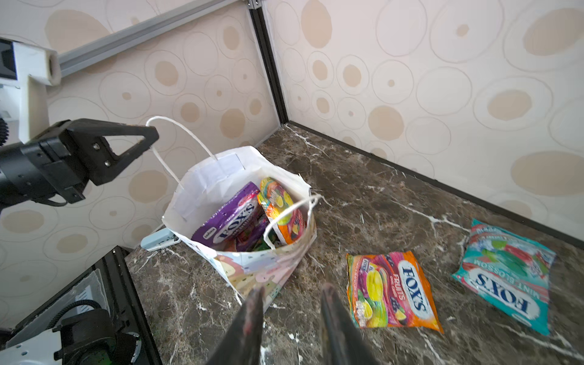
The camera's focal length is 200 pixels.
1. As pictured, are the gripper fingers to the left or the right of the purple packet at (x=231, y=215)?
Right
2. Gripper fixed: must the orange packet at (x=281, y=211) move left to align with it? (yes/no)
No
3. Moving 20 inches along the pointing direction, do the gripper's fingertips undershoot the purple packet at (x=231, y=215)? (yes/no)
No
4. Moving 20 inches along the pointing direction, do the gripper's fingertips overshoot the orange packet at (x=281, y=211)? (yes/no)
Yes
